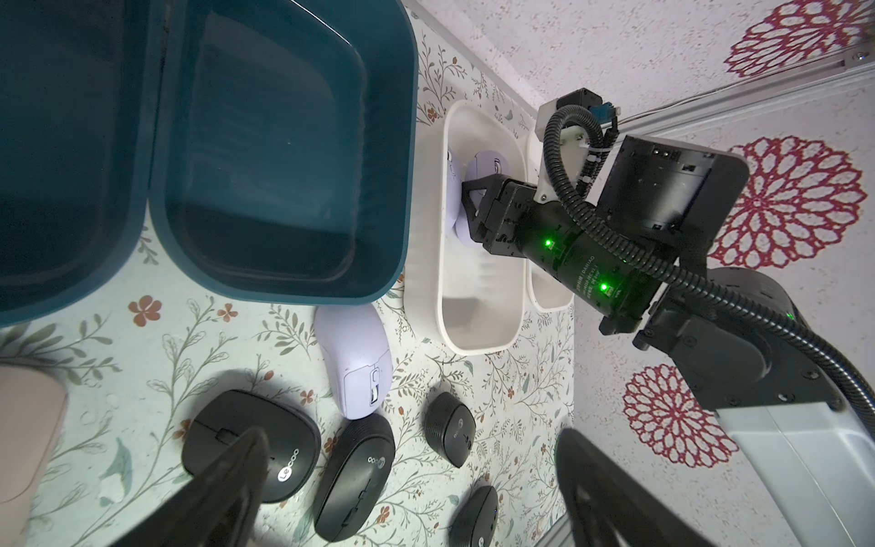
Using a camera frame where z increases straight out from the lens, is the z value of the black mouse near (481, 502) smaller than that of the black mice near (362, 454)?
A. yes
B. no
B
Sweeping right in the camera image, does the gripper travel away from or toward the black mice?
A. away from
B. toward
A
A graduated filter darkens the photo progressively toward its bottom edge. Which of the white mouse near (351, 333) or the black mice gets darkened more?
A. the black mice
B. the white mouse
A
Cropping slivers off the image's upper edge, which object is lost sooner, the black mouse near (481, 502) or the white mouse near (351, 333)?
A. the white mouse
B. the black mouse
A
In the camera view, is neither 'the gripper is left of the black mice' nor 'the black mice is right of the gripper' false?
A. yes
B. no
B
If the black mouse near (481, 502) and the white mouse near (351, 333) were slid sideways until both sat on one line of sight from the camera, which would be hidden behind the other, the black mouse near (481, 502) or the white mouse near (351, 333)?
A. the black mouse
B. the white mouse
A
